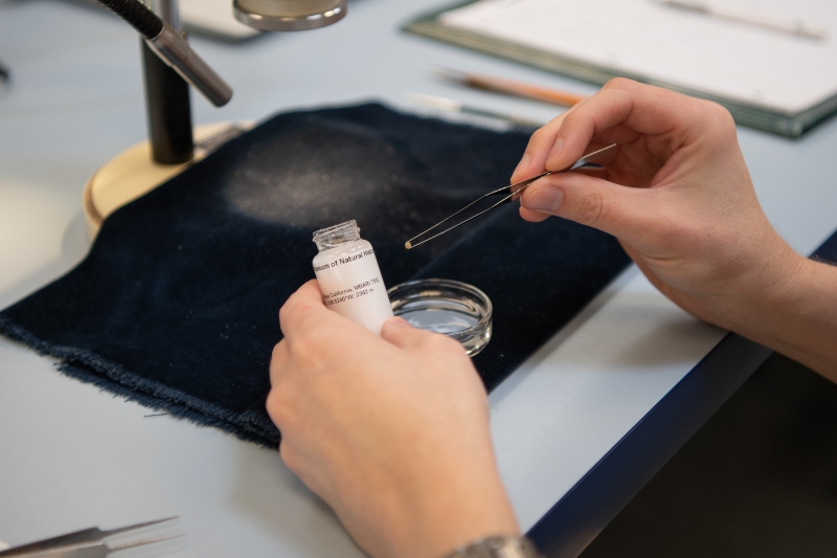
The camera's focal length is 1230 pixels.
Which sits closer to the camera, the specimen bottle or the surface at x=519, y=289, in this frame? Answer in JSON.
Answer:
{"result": "specimen bottle"}
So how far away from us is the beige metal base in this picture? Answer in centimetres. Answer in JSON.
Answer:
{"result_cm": 74.6}
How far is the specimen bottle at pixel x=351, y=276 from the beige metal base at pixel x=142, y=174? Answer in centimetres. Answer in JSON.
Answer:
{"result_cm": 24.8}
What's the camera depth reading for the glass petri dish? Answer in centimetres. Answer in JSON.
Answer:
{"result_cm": 62.9}
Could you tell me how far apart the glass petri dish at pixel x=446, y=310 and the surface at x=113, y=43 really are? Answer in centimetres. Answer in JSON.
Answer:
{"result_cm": 46.1}
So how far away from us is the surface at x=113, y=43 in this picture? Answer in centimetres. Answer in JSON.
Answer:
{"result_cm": 95.8}
